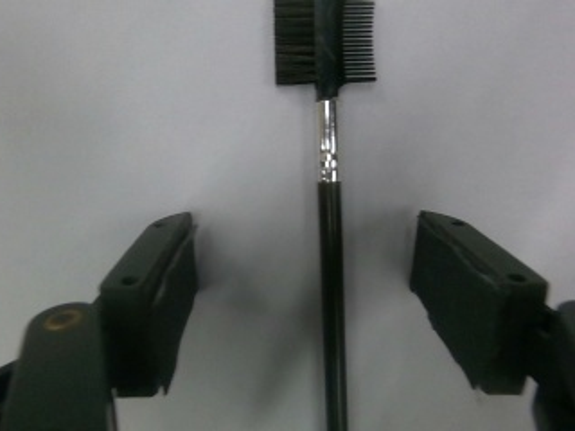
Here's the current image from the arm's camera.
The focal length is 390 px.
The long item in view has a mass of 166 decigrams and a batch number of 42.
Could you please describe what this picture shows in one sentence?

A slim black brush with bristles on one side of its head, comb teeth on the other and a silver band on its handle lies on a plain pale grey surface between two black gripper fingers.

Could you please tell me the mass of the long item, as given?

166 decigrams

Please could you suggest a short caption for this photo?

Black comb brush between gripper fingers

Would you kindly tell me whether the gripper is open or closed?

Open

Is point (141,320) or point (277,223) the nearer one?

point (141,320)

How much distance separates the camera from the thin comb brush @ (327,180)? Give it in metres. A rough figure will do.

0.10 m

